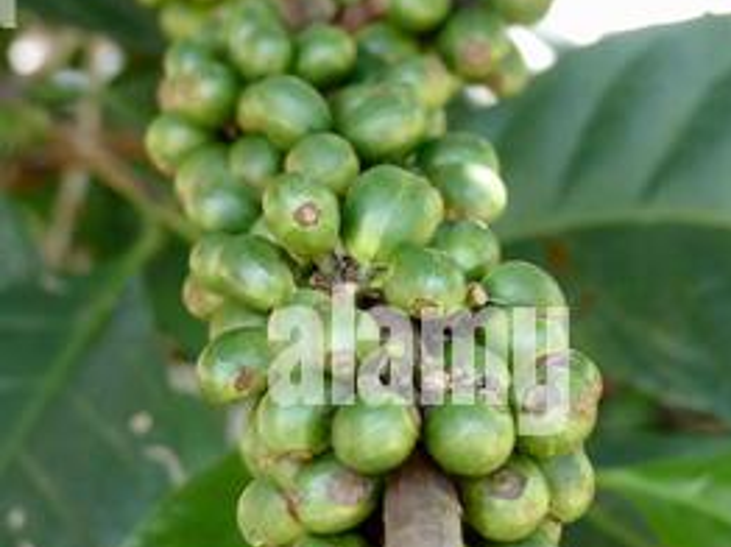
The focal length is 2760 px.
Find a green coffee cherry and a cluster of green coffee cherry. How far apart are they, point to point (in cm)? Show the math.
Green coffee cherry: pixel (562, 414), depth ≈ 38.3 cm
Cluster of green coffee cherry: pixel (411, 249), depth ≈ 39.0 cm
Offset across the image ≈ 3.1 cm
Depth offset = 39.0 − 38.3 = 0.7 cm
Total distance = √(offset across the image² + depth offset²) = √(3.1² + 0.7²) = 3.2 cm
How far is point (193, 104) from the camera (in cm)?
46.8
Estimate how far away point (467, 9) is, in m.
0.49
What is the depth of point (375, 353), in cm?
38.2
